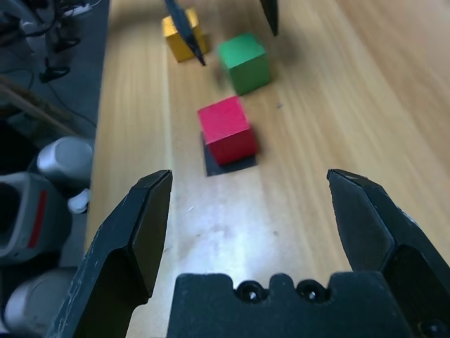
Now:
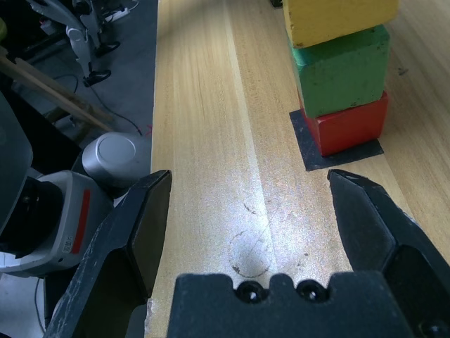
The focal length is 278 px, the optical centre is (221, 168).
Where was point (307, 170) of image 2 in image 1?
[208, 175]
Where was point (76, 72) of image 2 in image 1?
[32, 67]
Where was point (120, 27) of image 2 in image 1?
[81, 23]
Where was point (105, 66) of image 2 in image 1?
[63, 62]
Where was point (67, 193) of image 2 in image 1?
[24, 194]
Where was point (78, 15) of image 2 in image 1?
[34, 8]
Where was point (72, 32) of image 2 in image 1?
[27, 25]
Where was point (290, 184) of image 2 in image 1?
[194, 187]
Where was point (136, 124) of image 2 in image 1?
[95, 123]
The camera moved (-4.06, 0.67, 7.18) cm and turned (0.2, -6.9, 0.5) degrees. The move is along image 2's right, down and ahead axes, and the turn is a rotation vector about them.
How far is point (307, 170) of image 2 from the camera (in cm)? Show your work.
Same point in image 1: (208, 175)
Lens distortion: small
Corrected for the turn = (208, 175) rotated by (-0.2, 6.9, -0.5) degrees = (242, 176)
Disparity in x = 242 - 307 = -65 px
Pixels from centre = 242 - 221 = 21 px
Depth = (focal length * move right - pixels from centre * move ahead) / disparity = (278 * (-4.06) - 21 * 7.18) / (-65) = (-1128.68 - 150.78) / (-65) = -1279.46 / (-65) = 19.7 cm
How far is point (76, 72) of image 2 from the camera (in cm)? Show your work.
Same point in image 1: (32, 67)
Lens distortion: small
Corrected for the turn = (32, 67) rotated by (-0.2, 6.9, -0.5) degrees = (77, 76)
Disparity in y = 76 - 72 = 4 px, too small to triangulate
Depth by eye: about 207.7 cm
